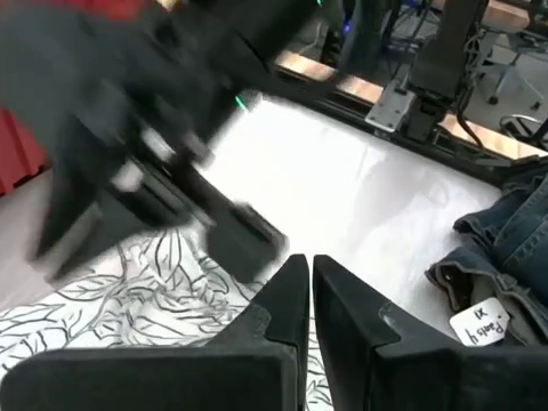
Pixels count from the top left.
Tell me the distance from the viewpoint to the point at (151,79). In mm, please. 160 mm
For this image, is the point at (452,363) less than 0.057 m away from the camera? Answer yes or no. yes
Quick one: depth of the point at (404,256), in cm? 42.4 cm
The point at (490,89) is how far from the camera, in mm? 3141 mm
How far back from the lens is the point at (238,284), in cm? 36.3 cm
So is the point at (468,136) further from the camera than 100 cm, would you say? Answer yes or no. no
